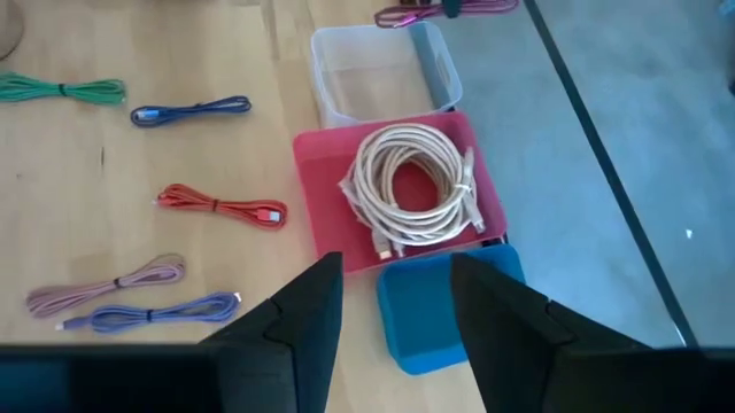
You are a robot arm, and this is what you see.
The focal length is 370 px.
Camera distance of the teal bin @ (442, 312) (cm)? ~50.2 centimeters
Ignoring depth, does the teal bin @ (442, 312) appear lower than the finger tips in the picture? yes
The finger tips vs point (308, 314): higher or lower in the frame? higher
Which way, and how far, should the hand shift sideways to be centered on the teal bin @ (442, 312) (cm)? 9.2 centimeters to the right
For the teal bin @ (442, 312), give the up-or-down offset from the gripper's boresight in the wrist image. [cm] 25.7 centimeters down
